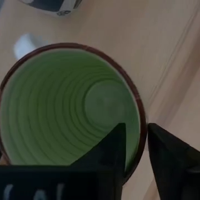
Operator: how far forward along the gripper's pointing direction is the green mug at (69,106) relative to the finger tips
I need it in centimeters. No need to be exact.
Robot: about 4 cm
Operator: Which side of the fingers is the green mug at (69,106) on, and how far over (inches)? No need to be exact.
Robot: left by 2 in
